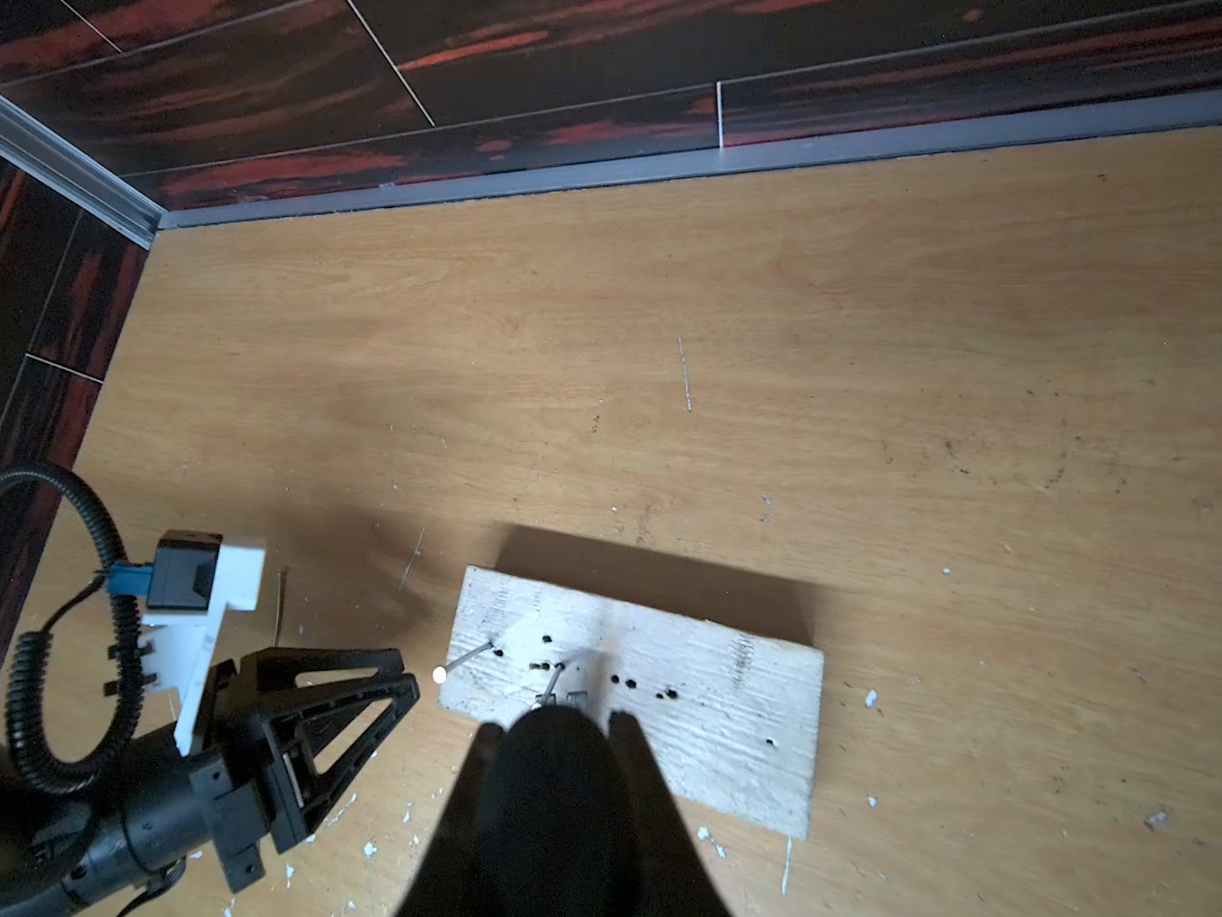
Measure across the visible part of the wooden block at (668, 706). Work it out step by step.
Real span ~ 19.7 cm
Edge pixels: (449, 650), (816, 745)
Span in the image = sqrt((816 - 449)**2 + (745 - 650)**2) = 379 px
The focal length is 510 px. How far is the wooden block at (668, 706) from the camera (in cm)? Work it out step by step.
Distance from the camera = focal length * real span / span in the image = 510 * 19.7 / 379 = 26.5 cm
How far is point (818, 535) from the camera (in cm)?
29.5
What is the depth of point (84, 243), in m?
0.601
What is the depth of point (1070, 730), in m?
0.240
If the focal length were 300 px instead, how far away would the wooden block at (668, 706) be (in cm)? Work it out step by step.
Distance from the camera = focal length * real span / span in the image = 300 * 19.7 / 379 = 15.6 cm
